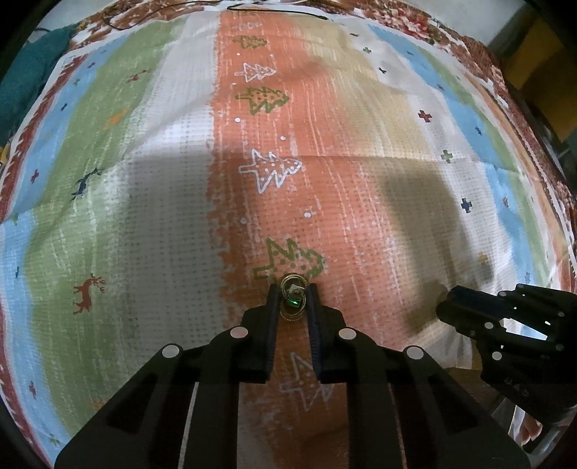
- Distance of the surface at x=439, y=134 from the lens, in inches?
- The distance from the camera to the surface at x=439, y=134 is 7.7 in.
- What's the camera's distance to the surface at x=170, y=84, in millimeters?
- The surface at x=170, y=84 lies at roughly 155 mm from the camera.
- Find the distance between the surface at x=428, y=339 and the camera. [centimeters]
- Relative to the camera, the surface at x=428, y=339 sits at a depth of 13.1 cm.
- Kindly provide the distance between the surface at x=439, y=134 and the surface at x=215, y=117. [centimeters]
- distance from the surface at x=439, y=134 to the surface at x=215, y=117 is roughly 23.7 cm
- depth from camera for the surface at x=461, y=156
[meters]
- Seen from the camera, the surface at x=461, y=156 lies at a depth of 0.194 m.
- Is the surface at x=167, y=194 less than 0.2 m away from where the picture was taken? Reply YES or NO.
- YES
